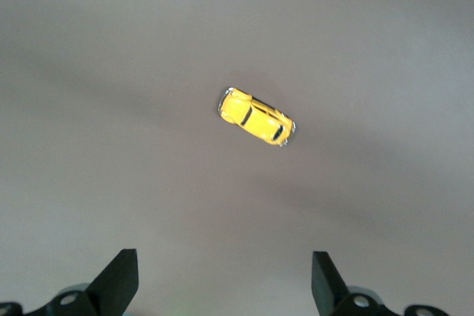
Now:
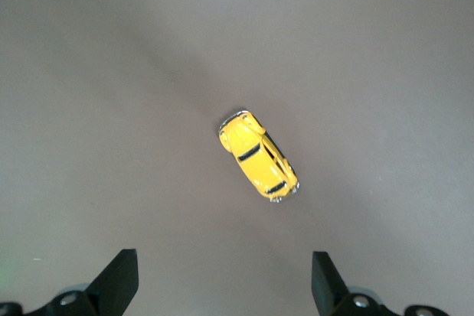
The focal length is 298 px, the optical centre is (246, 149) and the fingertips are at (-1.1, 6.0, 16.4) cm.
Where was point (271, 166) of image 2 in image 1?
[267, 119]
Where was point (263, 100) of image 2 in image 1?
[240, 75]
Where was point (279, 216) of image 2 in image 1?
[292, 154]
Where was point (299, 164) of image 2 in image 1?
[289, 109]
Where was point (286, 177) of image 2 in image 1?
[281, 122]
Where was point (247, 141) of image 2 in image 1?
[242, 109]
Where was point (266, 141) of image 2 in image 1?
[255, 102]
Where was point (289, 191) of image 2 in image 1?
[289, 132]
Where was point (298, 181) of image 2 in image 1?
[293, 121]
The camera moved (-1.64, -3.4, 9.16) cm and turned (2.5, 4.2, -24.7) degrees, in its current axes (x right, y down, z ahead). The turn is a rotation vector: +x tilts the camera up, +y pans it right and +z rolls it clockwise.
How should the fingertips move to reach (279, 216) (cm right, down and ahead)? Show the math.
In image 1: (292, 154)
Lens distortion: small
Corrected for the turn = (292, 154) rotated by (-2.5, -4.2, 24.7) degrees = (262, 181)
Shift in y = 181 - 216 = -35 px
Pixels from centre = 181 - 149 = 32 px
Depth = (focal length * move down - pixels from centre * move ahead) / shift = (298 * (-3.4) - 32 * 9.16) / (-35) = (-1013.2 - 293.12) / (-35) = -1306.32 / (-35) = 37.3 cm
Right of the camera = (x - centre x) * depth / focal length = (279 - 246) * 37.3 / 298 = 4.1 cm
Down from the camera = (y - centre y) * depth / focal length = (216 - 149) * 37.3 / 298 = 8.4 cm
Offset = (right, down, depth) - fingertips = (4.1, 8.4, 37.3) - (-1.1, 6.0, 16.4) = (5.2, 2.4, 20.9) cm
If I closed now, would that point be between the fingertips? no
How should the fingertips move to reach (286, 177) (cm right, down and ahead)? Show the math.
In image 1: (281, 122)
Lens distortion: small
Corrected for the turn = (281, 122) rotated by (-2.5, -4.2, 24.7) degrees = (265, 147)
Shift in y = 147 - 177 = -30 px
Pixels from centre = 147 - 149 = -2 px
Depth = (focal length * move down - pixels from centre * move ahead) / shift = (298 * (-3.4) - (-2) * 9.16) / (-30) = (-1013.2 - (-18.32)) / (-30) = -994.88 / (-30) = 33.2 cm
Right of the camera = (x - centre x) * depth / focal length = (286 - 246) * 33.2 / 298 = 4.5 cm
Down from the camera = (y - centre y) * depth / focal length = (177 - 149) * 33.2 / 298 = 3.1 cm
Offset = (right, down, depth) - fingertips = (4.5, 3.1, 33.2) - (-1.1, 6.0, 16.4) = (5.6, -2.9, 16.8) cm
If I closed now, would that point be between the fingertips? no
